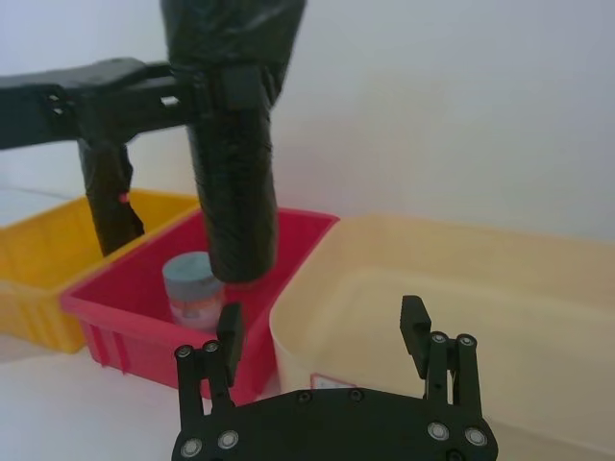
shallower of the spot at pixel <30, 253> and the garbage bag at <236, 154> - The garbage bag at <236, 154>.
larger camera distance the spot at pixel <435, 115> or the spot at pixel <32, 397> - The spot at pixel <435, 115>.
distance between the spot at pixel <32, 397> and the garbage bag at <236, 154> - 0.278 meters.
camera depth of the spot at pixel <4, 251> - 0.413 meters.
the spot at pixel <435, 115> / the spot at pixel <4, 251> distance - 0.506 meters.
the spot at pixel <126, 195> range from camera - 0.446 meters.
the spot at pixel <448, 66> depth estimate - 0.405 meters.
